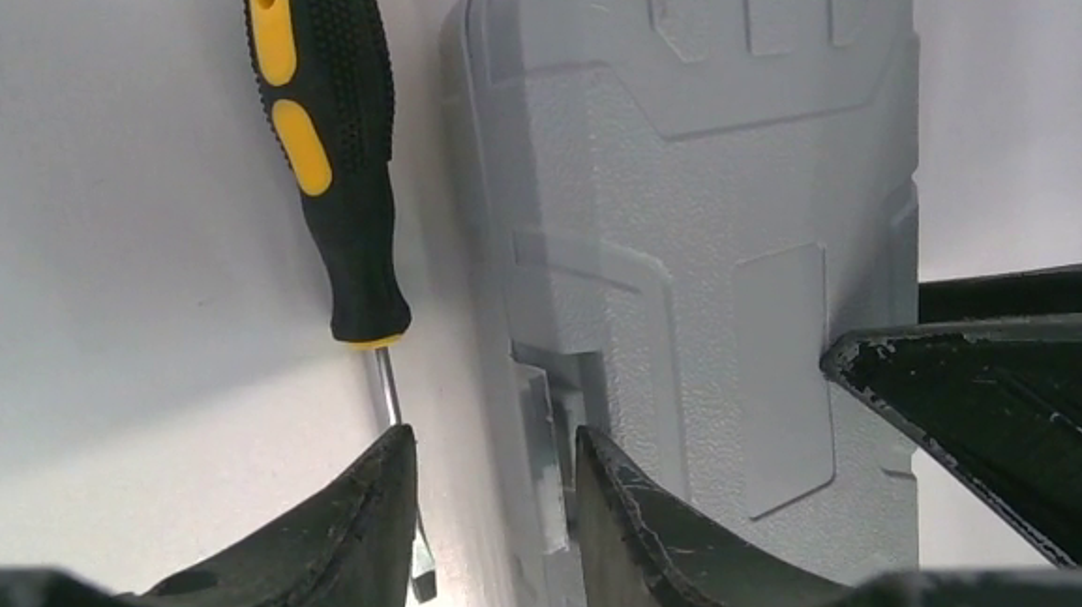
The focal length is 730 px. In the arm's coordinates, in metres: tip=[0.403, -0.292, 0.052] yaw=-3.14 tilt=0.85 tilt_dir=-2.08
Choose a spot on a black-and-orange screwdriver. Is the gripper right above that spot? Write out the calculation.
Black-and-orange screwdriver: at (317, 40)
Going straight down, the gripper lands at: (421, 408)
Gap right in the picture ≈ -0.030 m
Gap up in the picture ≈ 0.077 m
Picture right, in the arm's axes = (cos(yaw), sin(yaw)) = (cos(-3.14), sin(-3.14)) = (-1.000, -0.002)
Picture up, in the arm's axes = (-sin(yaw), cos(yaw)) = (0.002, -1.000)
Move = gap right · picture right + gap up · picture up = -0.030 · (-1.000, -0.002) + 0.077 · (0.002, -1.000) = (0.030, -0.077) m
New position = tip + move = (0.403, -0.292) + (0.030, -0.077) = (0.433, -0.369) m
Length of the move = √(0.030² + (-0.077)²) = 0.083 m
Lined up (within 0.02 m)? 0.083 ≥ 0.02, so no
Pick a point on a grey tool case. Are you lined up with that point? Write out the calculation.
Grey tool case: at (683, 120)
Going straight down, the gripper lands at: (421, 408)
Gap right in the picture ≈ 0.040 m
Gap up in the picture ≈ 0.065 m
Picture right, in the arm's axes = (cos(yaw), sin(yaw)) = (cos(-3.14), sin(-3.14)) = (-1.000, -0.002)
Picture up, in the arm's axes = (-sin(yaw), cos(yaw)) = (0.002, -1.000)
Move = gap right · picture right + gap up · picture up = 0.040 · (-1.000, -0.002) + 0.065 · (0.002, -1.000) = (-0.040, -0.065) m
New position = tip + move = (0.403, -0.292) + (-0.040, -0.065) = (0.363, -0.357) m
Length of the move = √((-0.040)² + (-0.065)²) = 0.076 m
Lined up (within 0.02 m)? 0.076 ≥ 0.02, so no
